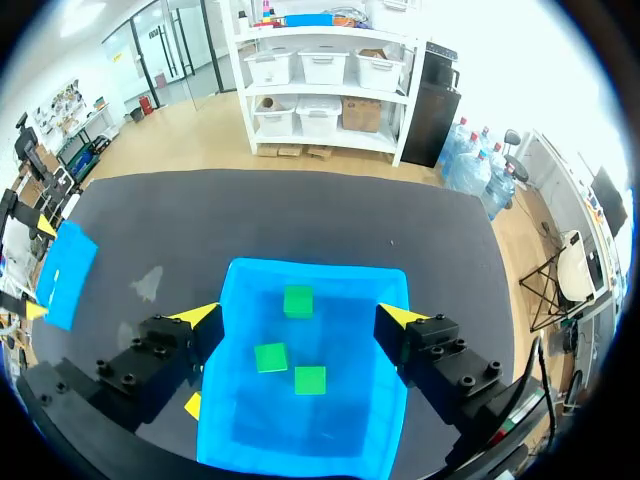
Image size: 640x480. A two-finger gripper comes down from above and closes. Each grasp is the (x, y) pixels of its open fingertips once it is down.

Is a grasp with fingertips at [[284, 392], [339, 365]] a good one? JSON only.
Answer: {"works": true}

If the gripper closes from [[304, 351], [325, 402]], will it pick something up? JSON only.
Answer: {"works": true}

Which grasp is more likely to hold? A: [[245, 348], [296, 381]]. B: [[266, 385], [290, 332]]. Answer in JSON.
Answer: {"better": "B", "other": "blocked"}

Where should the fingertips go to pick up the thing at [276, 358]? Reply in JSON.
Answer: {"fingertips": [[268, 330], [284, 385]]}

